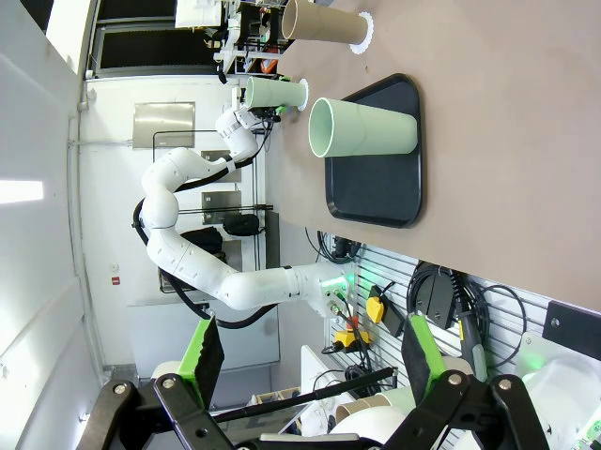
Looking at the picture, what's the actual width of the cup seen at (345, 128)?
Somewhere near 7.4 centimetres.
How far off is the cup seen at (345, 128) from whoever took this picture?
About 44.6 centimetres.
